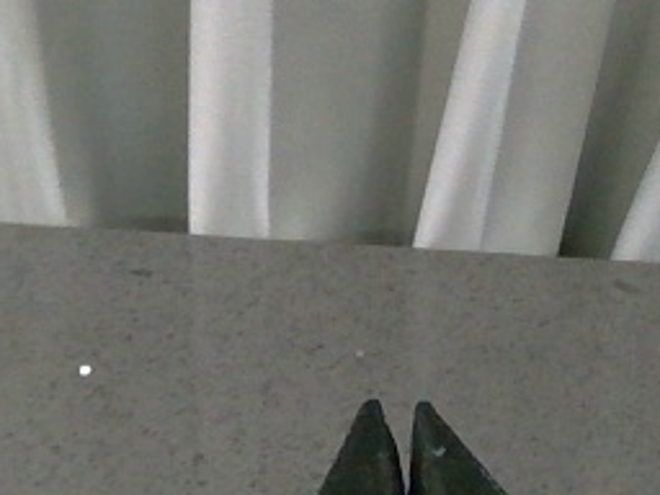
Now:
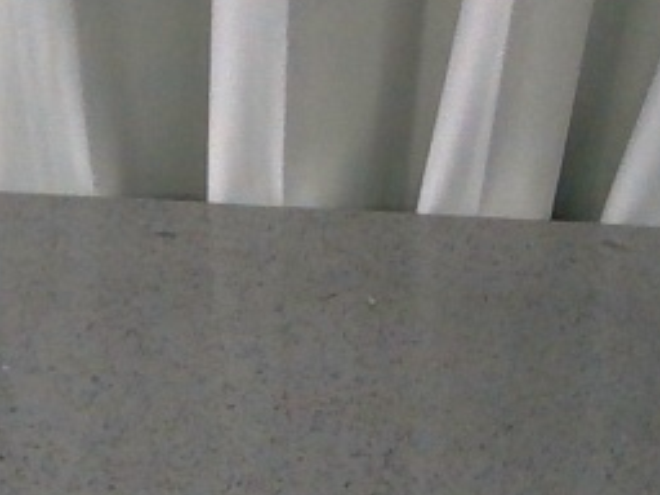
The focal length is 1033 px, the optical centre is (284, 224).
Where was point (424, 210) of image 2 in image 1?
[421, 244]
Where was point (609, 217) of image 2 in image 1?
[621, 254]
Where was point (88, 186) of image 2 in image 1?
[60, 216]
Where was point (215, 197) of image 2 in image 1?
[196, 228]
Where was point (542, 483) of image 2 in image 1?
out of view
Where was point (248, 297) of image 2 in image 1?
[227, 348]
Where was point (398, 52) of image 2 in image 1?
[394, 76]
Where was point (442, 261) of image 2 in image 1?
[438, 306]
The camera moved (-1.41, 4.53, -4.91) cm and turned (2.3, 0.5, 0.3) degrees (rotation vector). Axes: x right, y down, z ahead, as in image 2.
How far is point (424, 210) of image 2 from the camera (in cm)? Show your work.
Same point in image 1: (421, 244)
Lens distortion: small
With the camera's turn undone = (421, 244) rotated by (-2.3, -0.5, -0.3) degrees = (412, 285)
Shift in y = 285 - 210 = 75 px
Pixels from centre = 285 - 224 = 61 px
Depth = (focal length × move down - pixels from centre × move ahead) / shift = (1033 × 4.53 - 61 × (-4.91)) / 75 = (4679.49 - (-299.51)) / 75 = 4979 / 75 = 66.4 cm
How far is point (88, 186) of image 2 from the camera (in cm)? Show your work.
Same point in image 1: (60, 216)
Lens distortion: small
With the camera's turn undone = (60, 216) rotated by (-2.3, -0.5, -0.3) degrees = (50, 259)
Shift in y = 259 - 186 = 73 px
Pixels from centre = 259 - 224 = 35 px
Depth = (focal length × move down - pixels from centre × move ahead) / shift = (1033 × 4.53 - 35 × (-4.91)) / 73 = (4679.49 - (-171.85)) / 73 = 4851.34 / 73 = 66.5 cm
